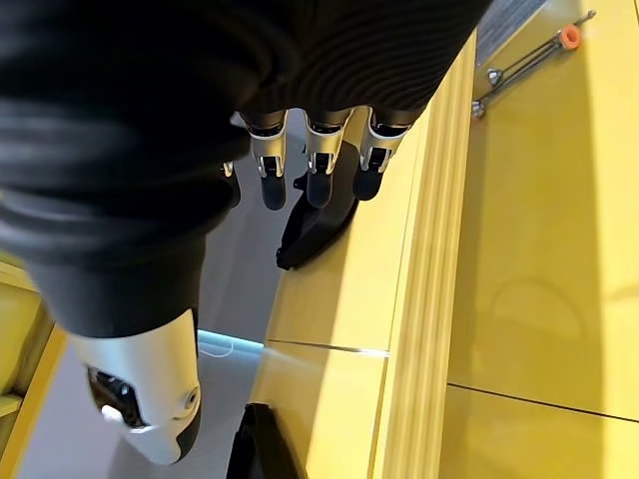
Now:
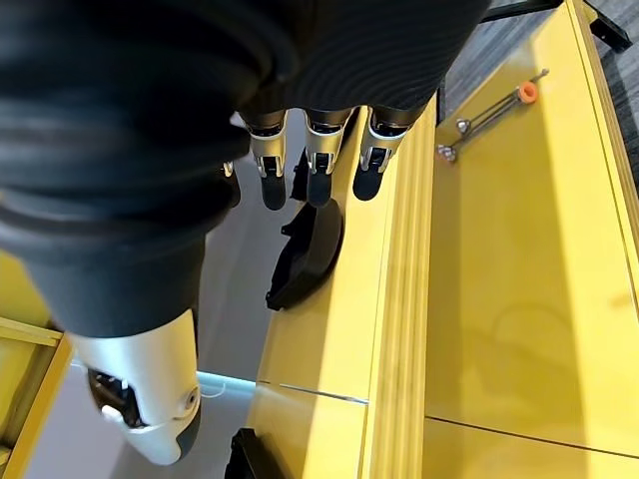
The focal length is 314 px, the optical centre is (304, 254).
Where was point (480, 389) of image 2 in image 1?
[494, 355]
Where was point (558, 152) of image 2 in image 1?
[601, 104]
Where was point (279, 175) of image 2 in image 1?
on the gripper
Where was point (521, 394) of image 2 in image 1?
[538, 361]
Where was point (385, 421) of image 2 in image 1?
[407, 376]
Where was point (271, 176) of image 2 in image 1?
on the gripper
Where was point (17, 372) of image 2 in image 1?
[25, 324]
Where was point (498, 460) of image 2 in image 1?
[508, 425]
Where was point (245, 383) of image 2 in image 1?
[252, 344]
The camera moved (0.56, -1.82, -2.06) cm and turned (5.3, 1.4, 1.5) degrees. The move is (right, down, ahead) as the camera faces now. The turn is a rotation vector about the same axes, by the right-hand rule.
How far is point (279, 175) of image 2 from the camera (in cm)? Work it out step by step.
Match in image 1: it moves with the camera, so can't triangulate
Estimated depth ≈ 16.2 cm
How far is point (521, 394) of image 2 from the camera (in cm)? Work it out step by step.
Match in image 1: (538, 361)
Lens distortion: small
With the camera's turn undone = (538, 361) rotated by (-5.3, -1.4, -1.5) degrees = (537, 386)
Shift in x = 537 - 521 = 16 px
Pixels from centre = 537 - 304 = 233 px
Depth = (focal length × move right - pixels from centre × move ahead) / shift = (314 × 0.56 - 233 × (-2.06)) / 16 = (175.84 - (-479.98)) / 16 = 655.82 / 16 = 41.0 cm
